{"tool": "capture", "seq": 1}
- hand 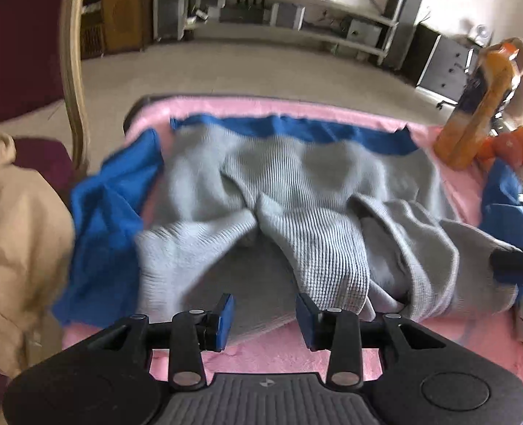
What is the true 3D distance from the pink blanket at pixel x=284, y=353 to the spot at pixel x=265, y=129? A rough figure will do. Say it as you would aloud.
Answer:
thirty-one centimetres
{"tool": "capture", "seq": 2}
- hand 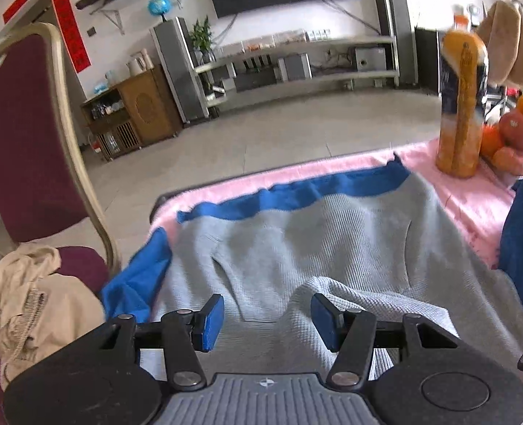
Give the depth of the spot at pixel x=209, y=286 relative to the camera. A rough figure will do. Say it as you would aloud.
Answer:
thirty-three centimetres
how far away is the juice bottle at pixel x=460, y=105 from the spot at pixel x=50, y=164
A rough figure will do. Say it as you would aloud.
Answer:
seventy centimetres
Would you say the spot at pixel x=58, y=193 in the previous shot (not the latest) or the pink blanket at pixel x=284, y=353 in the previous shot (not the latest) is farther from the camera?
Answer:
the spot at pixel x=58, y=193 in the previous shot (not the latest)
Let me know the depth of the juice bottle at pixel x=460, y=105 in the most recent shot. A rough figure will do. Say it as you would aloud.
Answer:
thirty-two centimetres
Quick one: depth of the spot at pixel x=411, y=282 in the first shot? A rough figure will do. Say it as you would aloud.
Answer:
twenty-one centimetres
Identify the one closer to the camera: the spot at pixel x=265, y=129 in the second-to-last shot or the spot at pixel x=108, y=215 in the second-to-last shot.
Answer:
the spot at pixel x=108, y=215 in the second-to-last shot
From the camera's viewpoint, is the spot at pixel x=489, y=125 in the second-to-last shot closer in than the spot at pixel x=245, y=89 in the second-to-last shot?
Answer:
yes
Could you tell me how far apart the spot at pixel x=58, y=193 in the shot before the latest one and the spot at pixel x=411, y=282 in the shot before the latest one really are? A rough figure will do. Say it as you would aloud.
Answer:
forty centimetres
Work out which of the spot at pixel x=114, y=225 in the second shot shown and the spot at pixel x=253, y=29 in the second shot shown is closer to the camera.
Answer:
the spot at pixel x=114, y=225 in the second shot shown
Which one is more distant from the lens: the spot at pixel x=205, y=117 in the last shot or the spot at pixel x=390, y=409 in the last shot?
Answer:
the spot at pixel x=205, y=117 in the last shot
